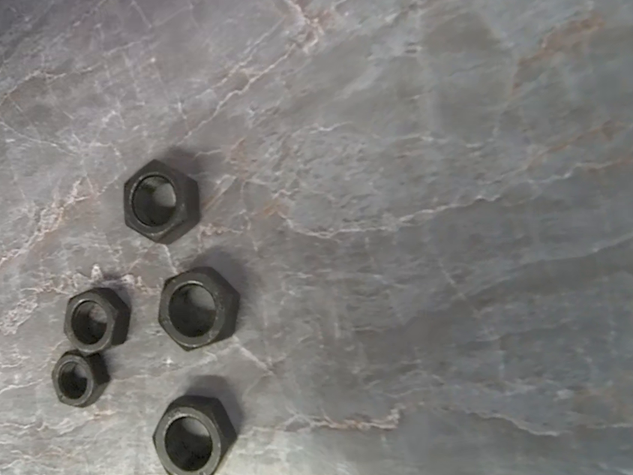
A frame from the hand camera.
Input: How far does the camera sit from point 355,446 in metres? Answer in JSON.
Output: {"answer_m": 0.161}
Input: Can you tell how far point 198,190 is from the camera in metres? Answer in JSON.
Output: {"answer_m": 0.169}
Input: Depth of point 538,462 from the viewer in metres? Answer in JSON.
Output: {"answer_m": 0.158}
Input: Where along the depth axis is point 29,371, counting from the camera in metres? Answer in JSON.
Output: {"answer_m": 0.170}
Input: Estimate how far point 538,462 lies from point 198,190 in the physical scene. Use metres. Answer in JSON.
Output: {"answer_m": 0.123}
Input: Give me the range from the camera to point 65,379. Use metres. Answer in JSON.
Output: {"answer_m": 0.162}
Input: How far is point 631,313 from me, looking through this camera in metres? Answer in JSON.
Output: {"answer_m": 0.160}
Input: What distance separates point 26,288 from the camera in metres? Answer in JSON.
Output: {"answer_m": 0.173}
